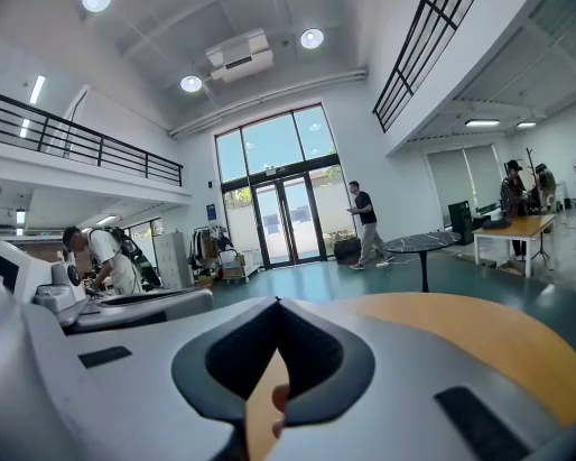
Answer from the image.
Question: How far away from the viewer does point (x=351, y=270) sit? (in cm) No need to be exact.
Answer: 305 centimeters

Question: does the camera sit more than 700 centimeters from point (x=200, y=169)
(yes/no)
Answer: No

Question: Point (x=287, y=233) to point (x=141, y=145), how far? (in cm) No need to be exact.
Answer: 429 centimeters

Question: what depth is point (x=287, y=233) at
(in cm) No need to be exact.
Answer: 424 centimeters

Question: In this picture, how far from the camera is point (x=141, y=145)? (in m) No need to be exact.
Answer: 3.01 meters

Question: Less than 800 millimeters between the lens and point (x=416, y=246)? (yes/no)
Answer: No

